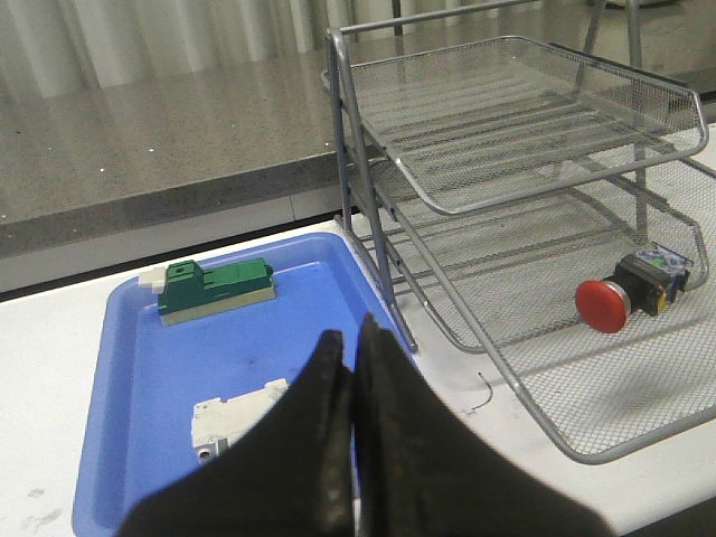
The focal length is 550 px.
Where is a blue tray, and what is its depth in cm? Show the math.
Position in the image: (158, 369)
Edge pixels: (86, 430), (346, 248)
Span in pixels = √((346 − 86)² + (430 − 248)²) = 317 px
True span ≈ 30.4 cm
Distance = focal length × true span / span in pixels = 550 × 30.4 / 317 = 52.7 cm
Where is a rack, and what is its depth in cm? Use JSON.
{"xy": [533, 153], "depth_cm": 46.9}
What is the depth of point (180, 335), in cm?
56.3
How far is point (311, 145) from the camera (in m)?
0.726
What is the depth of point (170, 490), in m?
0.063
